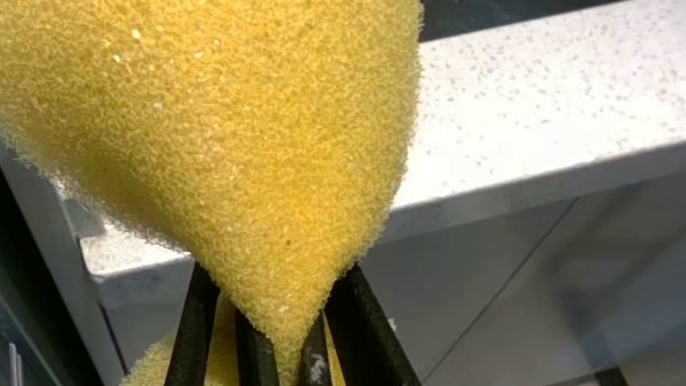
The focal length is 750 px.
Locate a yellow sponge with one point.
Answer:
(209, 69)

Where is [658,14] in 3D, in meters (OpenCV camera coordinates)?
(0.182, -0.104, 0.490)

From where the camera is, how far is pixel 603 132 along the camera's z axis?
43.8cm

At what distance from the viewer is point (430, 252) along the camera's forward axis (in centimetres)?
48.7

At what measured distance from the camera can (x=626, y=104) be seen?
449 mm

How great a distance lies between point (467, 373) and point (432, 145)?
44.5 centimetres

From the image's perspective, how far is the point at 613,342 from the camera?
0.85m

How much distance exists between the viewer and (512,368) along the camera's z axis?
0.83 metres

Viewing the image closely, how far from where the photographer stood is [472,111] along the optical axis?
0.43m

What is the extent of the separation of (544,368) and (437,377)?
157 mm

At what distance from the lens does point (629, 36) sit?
0.48m

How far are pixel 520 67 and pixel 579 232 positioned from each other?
0.14 metres

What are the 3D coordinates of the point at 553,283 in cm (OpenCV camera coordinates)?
(16.0, 7.2, 61.3)

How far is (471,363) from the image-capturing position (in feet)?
2.52
